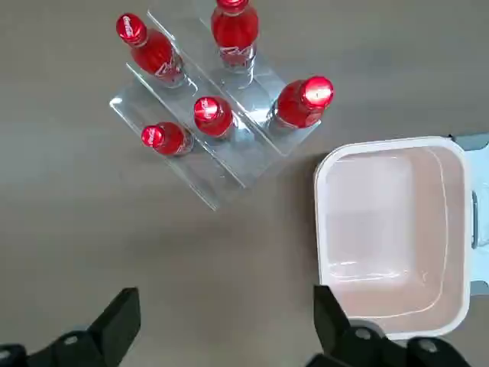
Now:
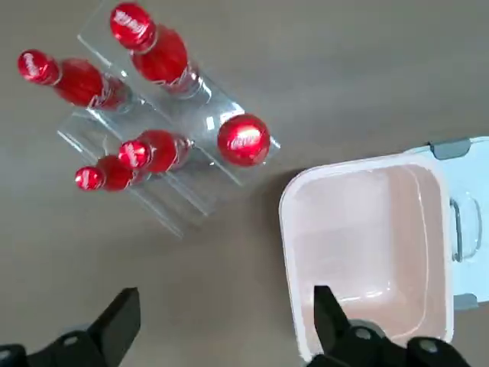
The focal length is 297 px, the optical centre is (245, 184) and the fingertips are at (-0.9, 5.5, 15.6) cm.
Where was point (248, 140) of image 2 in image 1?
[321, 94]
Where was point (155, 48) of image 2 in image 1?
[240, 16]
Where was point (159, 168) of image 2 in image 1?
[216, 131]
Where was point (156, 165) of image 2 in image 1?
[216, 127]
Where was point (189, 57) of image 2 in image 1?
[258, 33]
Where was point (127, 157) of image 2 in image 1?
[202, 110]
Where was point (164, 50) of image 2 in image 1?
[245, 20]
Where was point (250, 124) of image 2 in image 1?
[322, 81]
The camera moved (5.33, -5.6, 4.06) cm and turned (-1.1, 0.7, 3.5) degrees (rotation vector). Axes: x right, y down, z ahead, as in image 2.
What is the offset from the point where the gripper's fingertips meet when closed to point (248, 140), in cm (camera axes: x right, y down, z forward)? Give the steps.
Match in image 1: (321, 94)
Lens distortion: small
Corrected for the turn = (321, 94) rotated by (1.1, -0.7, -3.5) degrees = (312, 84)
Shift in x = 312 - 248 = 64 px
Pixels from centre = 312 - 245 = 67 px
Depth = (focal length · move right - pixels from centre · move ahead) / shift = (297 · 5.33 - 67 · 4.06) / 64 = (1583.01 - 272.02) / 64 = 1310.99 / 64 = 20.5 cm
Right of the camera = (x - centre x) · depth / focal length = (248 - 245) · 20.5 / 297 = 0.2 cm
Down from the camera = (y - centre y) · depth / focal length = (140 - 184) · 20.5 / 297 = -3.0 cm
Offset = (right, down, depth) - fingertips = (0.2, -3.0, 20.5) - (-0.9, 5.5, 15.6) = (1.1, -8.5, 4.9) cm
Would the fingertips close on that exact spot? no
